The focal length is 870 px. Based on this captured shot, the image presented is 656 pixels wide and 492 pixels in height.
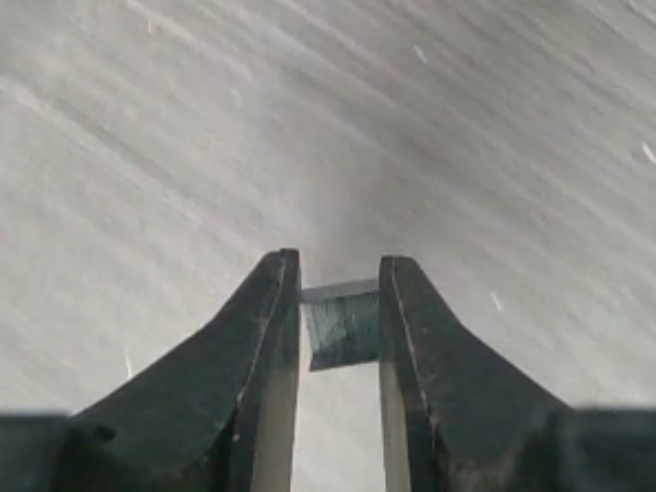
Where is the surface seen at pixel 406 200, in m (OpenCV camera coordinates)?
(0.020, -0.012, 0.221)

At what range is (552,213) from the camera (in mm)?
217

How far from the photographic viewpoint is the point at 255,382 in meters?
0.091

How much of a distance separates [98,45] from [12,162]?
0.039 metres

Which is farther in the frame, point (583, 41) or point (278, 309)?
point (583, 41)

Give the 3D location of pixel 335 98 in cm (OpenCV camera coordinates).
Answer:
(0.2, -3.7, 21.8)

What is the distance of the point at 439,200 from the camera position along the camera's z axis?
0.721 ft

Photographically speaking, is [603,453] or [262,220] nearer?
[603,453]

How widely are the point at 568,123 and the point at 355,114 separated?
5.3 cm

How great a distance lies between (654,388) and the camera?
0.732 ft

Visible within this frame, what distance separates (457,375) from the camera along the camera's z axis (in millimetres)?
92

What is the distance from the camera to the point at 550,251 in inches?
8.64

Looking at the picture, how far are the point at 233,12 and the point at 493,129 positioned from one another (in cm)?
7.2

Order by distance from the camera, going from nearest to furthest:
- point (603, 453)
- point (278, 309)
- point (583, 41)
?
1. point (603, 453)
2. point (278, 309)
3. point (583, 41)

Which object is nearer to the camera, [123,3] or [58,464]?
[58,464]

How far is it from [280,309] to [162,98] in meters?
0.121

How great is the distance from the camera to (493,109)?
0.703ft

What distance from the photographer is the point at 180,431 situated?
7.8 centimetres

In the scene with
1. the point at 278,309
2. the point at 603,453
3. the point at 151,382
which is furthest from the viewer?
the point at 278,309

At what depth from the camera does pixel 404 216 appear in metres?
0.222

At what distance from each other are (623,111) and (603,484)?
19.3 cm

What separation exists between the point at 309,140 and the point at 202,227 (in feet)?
0.118

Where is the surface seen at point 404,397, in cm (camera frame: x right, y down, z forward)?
(0.8, 1.5, 8.9)
